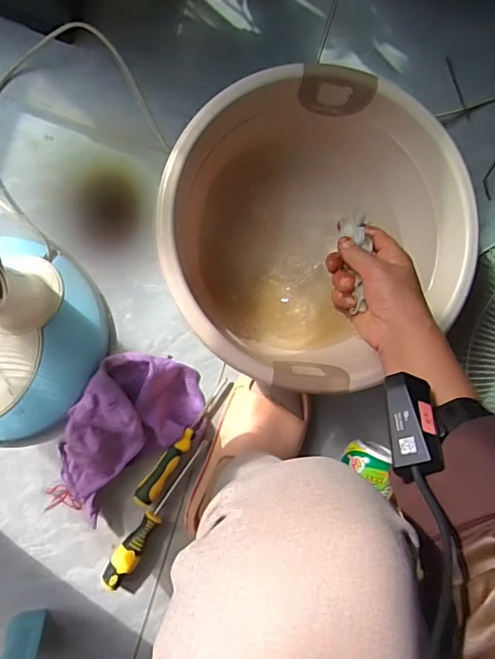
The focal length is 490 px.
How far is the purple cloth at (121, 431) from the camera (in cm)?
64.1
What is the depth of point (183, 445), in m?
0.654
